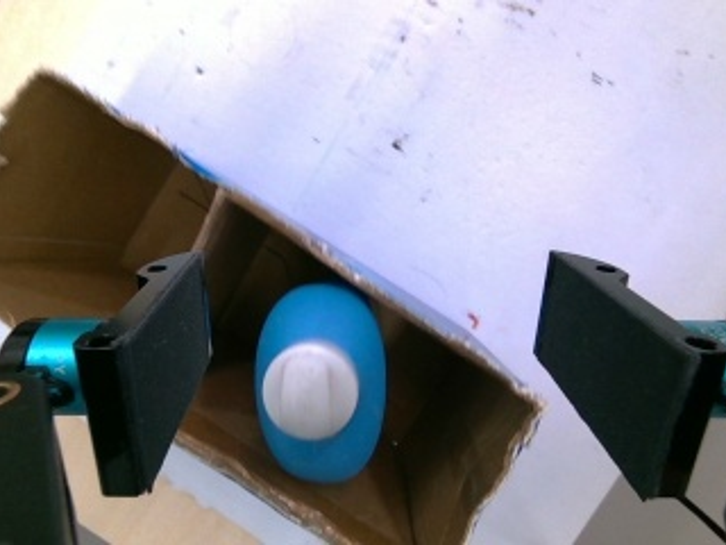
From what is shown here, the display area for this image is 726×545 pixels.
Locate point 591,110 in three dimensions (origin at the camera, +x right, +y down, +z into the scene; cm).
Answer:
(15.7, -11.3, 35.1)

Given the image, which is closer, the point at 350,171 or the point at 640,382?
the point at 640,382

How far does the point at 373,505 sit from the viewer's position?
248 millimetres

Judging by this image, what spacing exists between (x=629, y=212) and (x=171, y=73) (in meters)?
0.344

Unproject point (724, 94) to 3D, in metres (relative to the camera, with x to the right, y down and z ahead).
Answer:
(0.245, -0.121, 0.349)

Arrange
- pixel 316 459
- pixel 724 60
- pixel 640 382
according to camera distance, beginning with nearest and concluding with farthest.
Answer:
pixel 640 382 → pixel 316 459 → pixel 724 60

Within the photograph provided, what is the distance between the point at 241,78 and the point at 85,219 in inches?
5.96

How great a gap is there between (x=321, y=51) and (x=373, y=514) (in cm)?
30.2

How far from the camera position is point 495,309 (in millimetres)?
357

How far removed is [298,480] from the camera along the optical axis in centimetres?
22.3

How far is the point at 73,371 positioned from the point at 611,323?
0.286 ft

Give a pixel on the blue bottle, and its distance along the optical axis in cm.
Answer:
(323, 393), 16.1 cm

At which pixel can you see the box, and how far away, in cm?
[64, 214], 26.8 cm

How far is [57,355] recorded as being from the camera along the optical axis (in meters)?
0.072

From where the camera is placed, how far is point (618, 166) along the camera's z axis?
35.2 centimetres

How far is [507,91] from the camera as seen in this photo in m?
0.352

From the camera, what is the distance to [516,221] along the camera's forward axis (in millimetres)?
355

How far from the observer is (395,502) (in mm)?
268

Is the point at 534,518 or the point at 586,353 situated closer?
the point at 586,353
